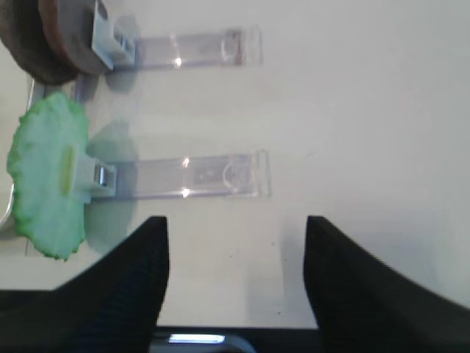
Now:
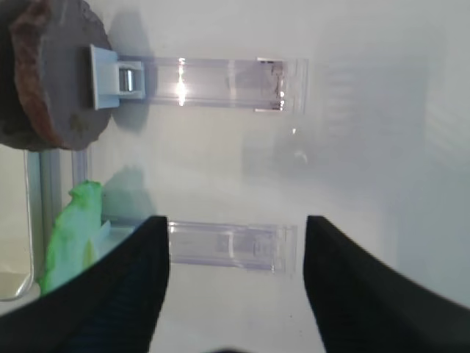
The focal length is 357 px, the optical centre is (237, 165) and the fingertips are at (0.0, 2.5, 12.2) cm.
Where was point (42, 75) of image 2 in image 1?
out of view
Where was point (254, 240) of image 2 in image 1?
[230, 168]
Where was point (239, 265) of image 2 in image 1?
[218, 194]
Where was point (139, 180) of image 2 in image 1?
[125, 130]
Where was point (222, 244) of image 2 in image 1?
[200, 176]
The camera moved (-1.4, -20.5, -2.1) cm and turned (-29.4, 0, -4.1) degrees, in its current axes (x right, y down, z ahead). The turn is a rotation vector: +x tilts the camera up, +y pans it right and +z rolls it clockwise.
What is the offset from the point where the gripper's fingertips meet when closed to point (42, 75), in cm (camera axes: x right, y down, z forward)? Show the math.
Same point in image 1: out of view, so can't triangulate
Estimated depth ≈ 18.2 cm
Right of the camera ≈ -9.8 cm
Down from the camera ≈ -4.5 cm
Offset = (right, down, depth) - fingertips = (-9.8, -4.5, 18.2) - (0.0, 2.5, 12.2) = (-9.8, -7.0, 6.0) cm
If I closed now, would that point be between the fingertips? no
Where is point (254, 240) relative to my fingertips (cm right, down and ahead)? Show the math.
Same point in image 1: (230, 168)
Lens distortion: small
Without the rotation = (230, 168) rotated by (29.4, 0, 4.1) degrees = (236, -33)
Disparity in y = -33 - 240 = -273 px
Pixels from centre = -33 - 165 = -198 px
Depth = (focal length · move down - pixels from centre · move ahead) / disparity = (357 · (-20.5) - (-198) · (-2.1)) / (-273) = (-7318.5 - 415.8) / (-273) = -7734.3 / (-273) = 28.3 cm
Right of the camera = (x - centre x) · depth / focal length = (254 - 237) · 28.3 / 357 = 1.3 cm
Down from the camera = (y - centre y) · depth / focal length = (240 - 165) · 28.3 / 357 = 5.9 cm
Offset = (right, down, depth) - fingertips = (1.3, 5.9, 28.3) - (0.0, 2.5, 12.2) = (1.3, 3.4, 16.1) cm
If I closed now, would that point be between the fingertips? no
